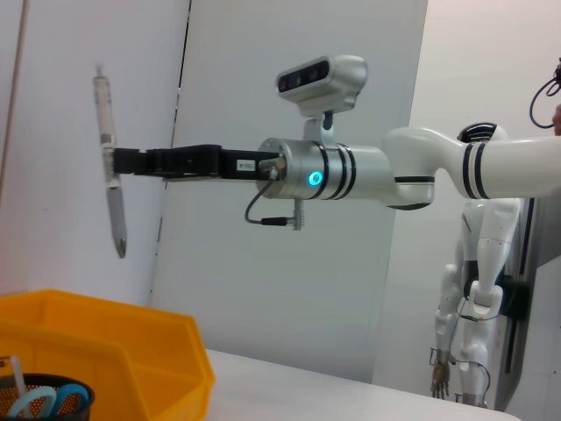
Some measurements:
how far away is point (36, 49) from the camera in this shot
(Unit: inches) Round it.
Answer:
23 inches.
In this picture, how far from the camera is point (516, 79) (inches)? Round it.
Answer:
96 inches.
Any idea how far point (182, 254) is from point (516, 79) (inches)? Round it.
Answer:
82 inches.
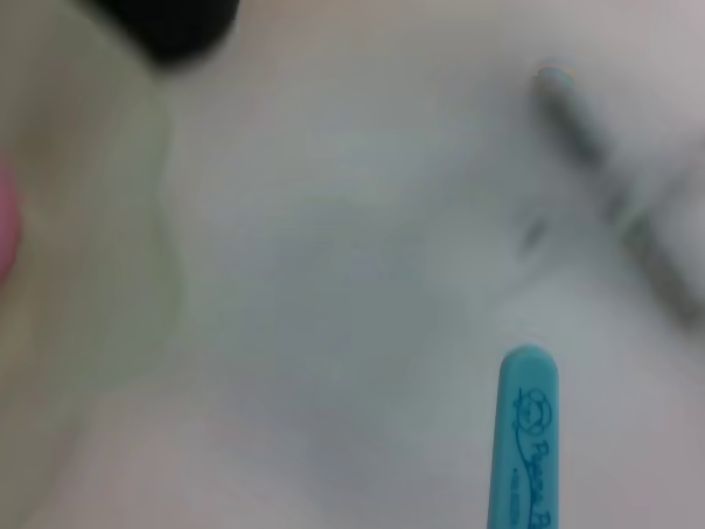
how far away is point (137, 471) from the camera in this shot
(Unit: inches) Round it.
Answer:
9 inches.
In this picture, how far from the camera is point (341, 30) (inches)? Round it.
Answer:
13 inches.
Any idea how far point (341, 30) is from point (579, 495) (inches)? Round it.
Answer:
9 inches.
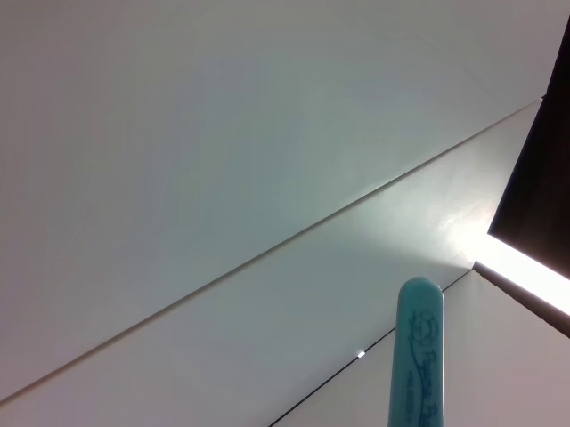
how far away is point (559, 313) from the camera in this shot
(Unit: inches) Round it.
Answer:
125 inches.
In this picture, how far from the camera is point (95, 19) (inches)? Round it.
Answer:
13 inches.
Any idea how far point (261, 398) is from point (95, 19) (inches)? Round it.
Answer:
24 inches.
